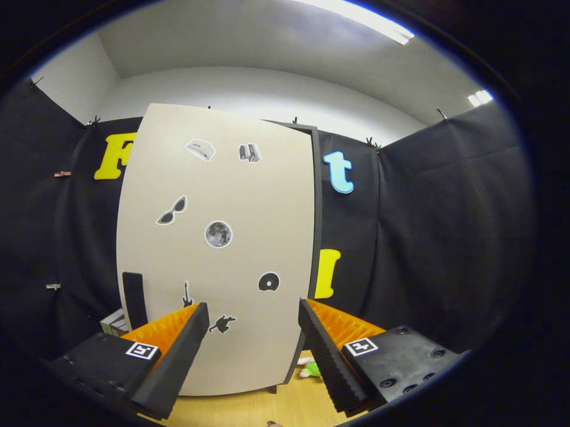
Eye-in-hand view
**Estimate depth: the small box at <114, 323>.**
Somewhere near 357 millimetres.

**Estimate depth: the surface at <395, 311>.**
Somewhere near 876 millimetres.

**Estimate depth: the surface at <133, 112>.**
Somewhere near 841 millimetres.

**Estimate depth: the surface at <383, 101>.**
Somewhere near 1466 millimetres.

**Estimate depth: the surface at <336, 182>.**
Somewhere near 983 millimetres.

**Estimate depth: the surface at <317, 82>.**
Somewhere near 1224 millimetres.

